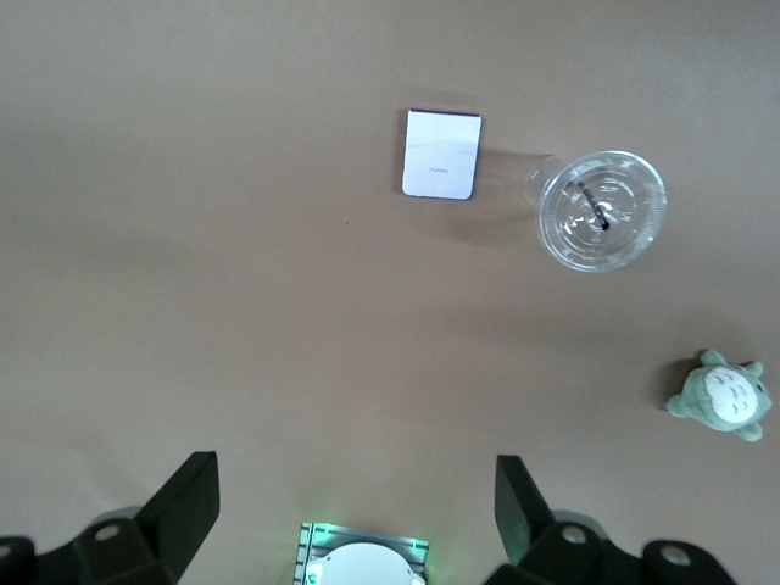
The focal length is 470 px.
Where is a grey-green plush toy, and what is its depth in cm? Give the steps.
Position in the image: (724, 395)
Opposite edges: (711, 427), (732, 364)
Apparent span = √((732 − 711)² + (427 − 364)²) = 66 px
True span ≈ 7.7 cm
Distance from the camera = focal length × true span ÷ apparent span = 470 × 7.7 ÷ 66 = 54.8 cm
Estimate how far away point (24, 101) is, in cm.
49.2
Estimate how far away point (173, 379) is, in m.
0.619
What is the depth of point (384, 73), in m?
0.472
